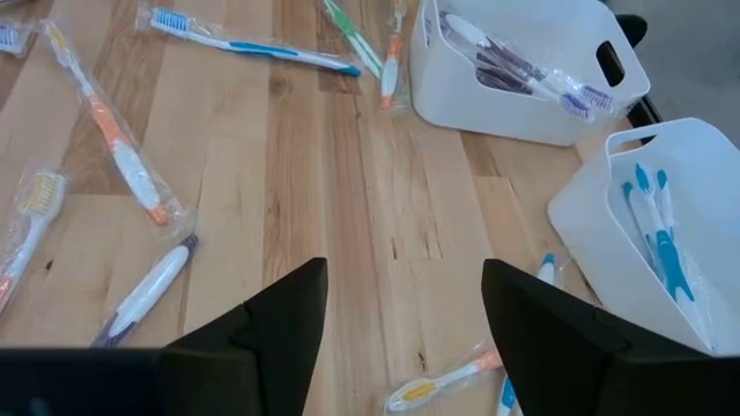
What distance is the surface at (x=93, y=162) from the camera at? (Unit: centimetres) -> 25.5 cm
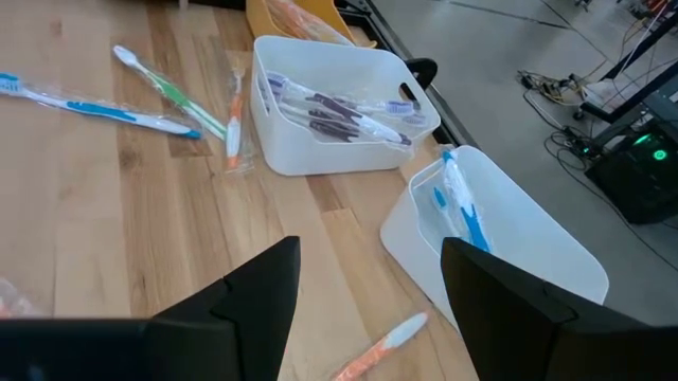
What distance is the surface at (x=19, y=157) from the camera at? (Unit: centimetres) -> 28.4 cm
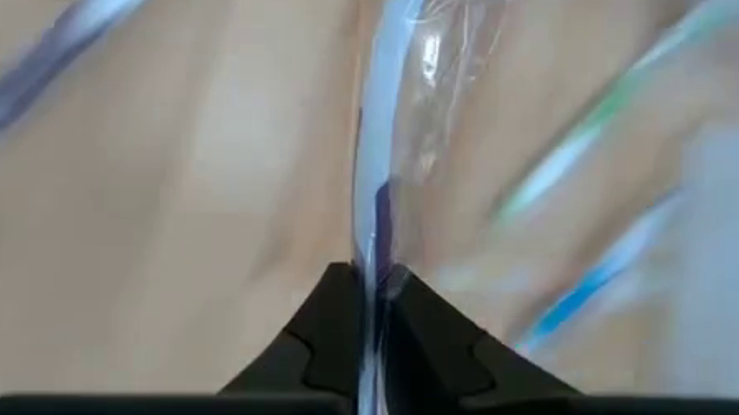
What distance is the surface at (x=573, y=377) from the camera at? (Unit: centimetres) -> 31.5 cm
